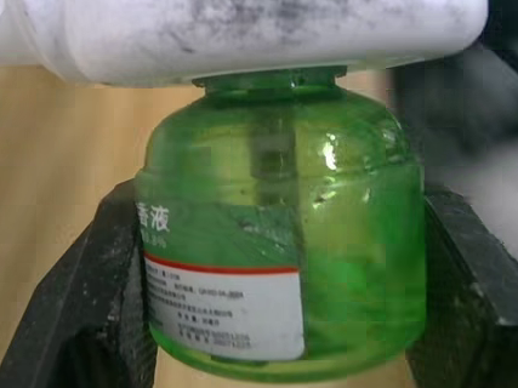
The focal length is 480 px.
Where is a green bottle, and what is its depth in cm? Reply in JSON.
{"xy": [283, 221], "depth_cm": 6.0}
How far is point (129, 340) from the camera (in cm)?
6.2
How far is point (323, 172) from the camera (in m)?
0.061
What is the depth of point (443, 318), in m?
0.066
